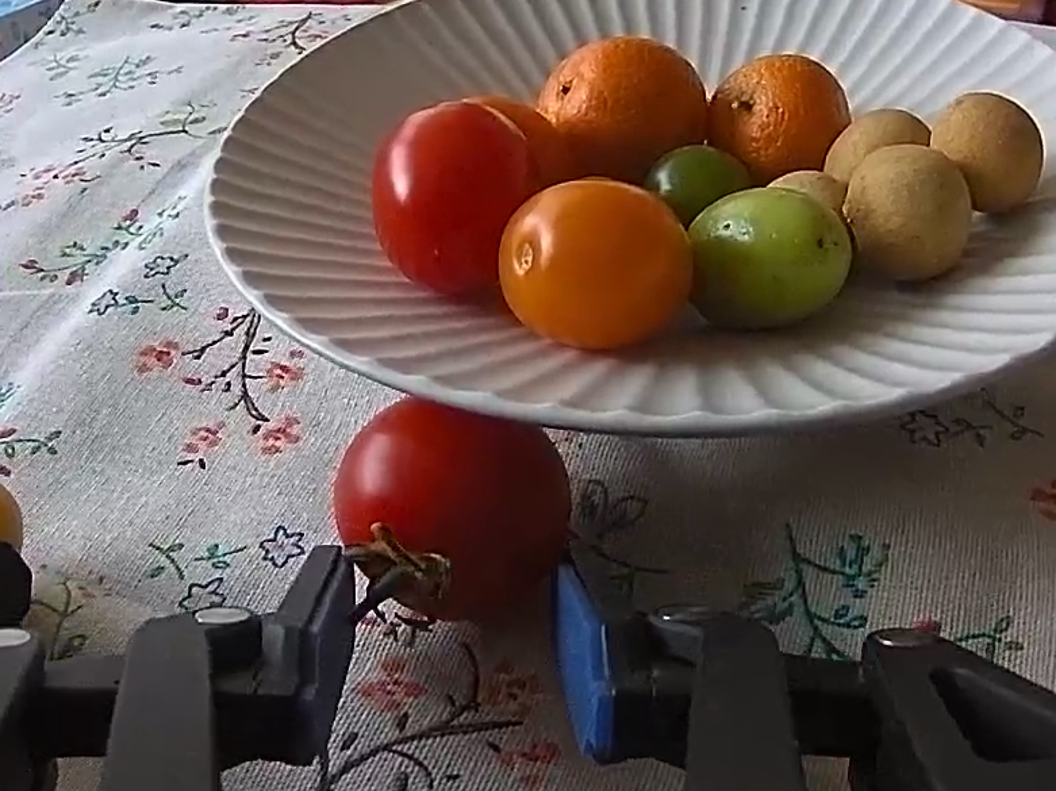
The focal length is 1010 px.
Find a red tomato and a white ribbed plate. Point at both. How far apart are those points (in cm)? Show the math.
Red tomato: at (476, 491), depth ≈ 15.2 cm
White ribbed plate: at (1040, 271), depth ≈ 16.5 cm
Gap across the image ≈ 11.2 cm
Depth gap = 16.5 − 15.2 = 1.3 cm
Straight-line distance = √(gap across the image² + depth gap²) = √(11.2² + 1.3²) = 11.3 cm
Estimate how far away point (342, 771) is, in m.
0.147
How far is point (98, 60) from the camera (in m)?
0.417
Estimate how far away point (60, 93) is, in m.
0.393
